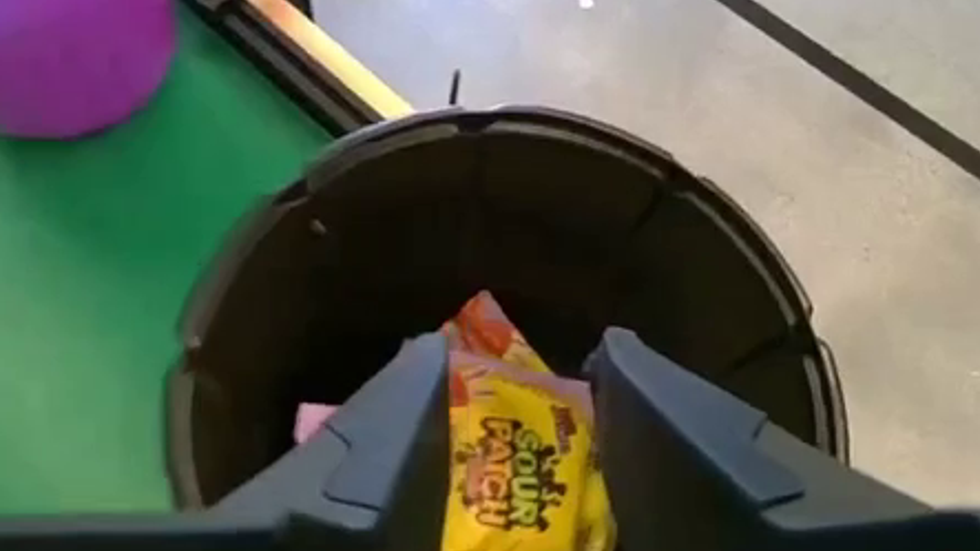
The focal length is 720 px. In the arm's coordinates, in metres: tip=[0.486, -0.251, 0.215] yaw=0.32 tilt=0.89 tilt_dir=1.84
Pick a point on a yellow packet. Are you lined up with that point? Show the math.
Yellow packet: pixel (514, 472)
Where the gripper would land if it went straight down: (463, 531)
Offset right in the image ~ 0.019 m
Offset up in the image ~ 0.020 m
Image right, in the arm's axes = (cos(yaw), sin(yaw)) = (cos(0.32), sin(0.32)) = (0.949, 0.315)
Image up, in the arm's axes = (-sin(yaw), cos(yaw)) = (-0.315, 0.949)
Move = offset right * image right + offset up * image up = 0.019 * (0.949, 0.315) + 0.020 * (-0.315, 0.949) = (0.012, 0.025) m
New position = tip + move = (0.486, -0.251) + (0.012, 0.025) = (0.498, -0.226) m
Length of the move = sqrt(0.012**2 + 0.025**2) = 0.028 m
Lined up (within 0.02 m)? 0.028 >= 0.02, so no
